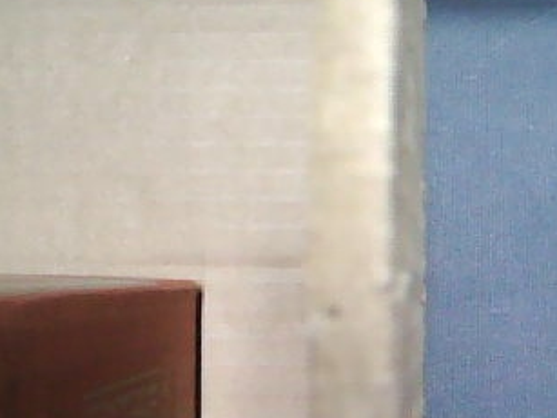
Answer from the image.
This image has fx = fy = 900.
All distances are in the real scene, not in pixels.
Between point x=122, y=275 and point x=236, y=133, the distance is 5 cm.
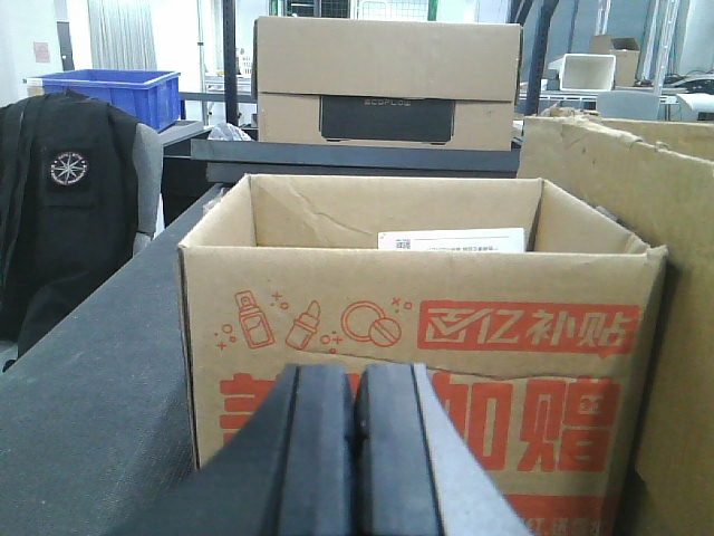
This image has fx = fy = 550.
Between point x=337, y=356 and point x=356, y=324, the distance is 2 cm.
